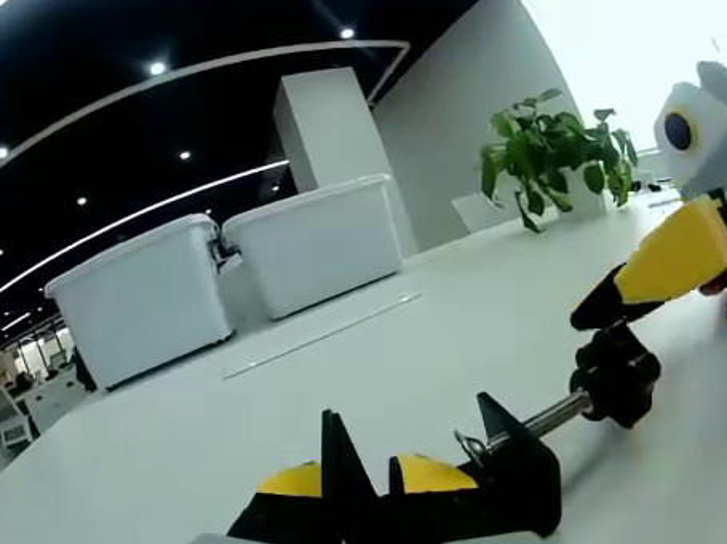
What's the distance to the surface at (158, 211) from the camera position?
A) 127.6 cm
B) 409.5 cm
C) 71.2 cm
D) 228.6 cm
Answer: B
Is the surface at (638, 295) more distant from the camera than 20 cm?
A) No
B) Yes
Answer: A
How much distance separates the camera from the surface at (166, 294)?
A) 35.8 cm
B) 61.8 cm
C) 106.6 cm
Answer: B
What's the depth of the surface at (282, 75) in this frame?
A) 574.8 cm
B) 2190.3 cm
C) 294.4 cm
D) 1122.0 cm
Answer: C
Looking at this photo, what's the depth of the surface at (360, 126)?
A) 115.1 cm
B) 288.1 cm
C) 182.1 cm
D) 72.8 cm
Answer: B
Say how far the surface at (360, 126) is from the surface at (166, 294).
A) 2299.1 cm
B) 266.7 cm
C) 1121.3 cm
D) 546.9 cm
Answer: B
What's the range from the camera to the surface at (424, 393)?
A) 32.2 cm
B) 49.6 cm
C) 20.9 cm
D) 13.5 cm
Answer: C
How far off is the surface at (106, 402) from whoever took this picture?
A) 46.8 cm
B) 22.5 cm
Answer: A
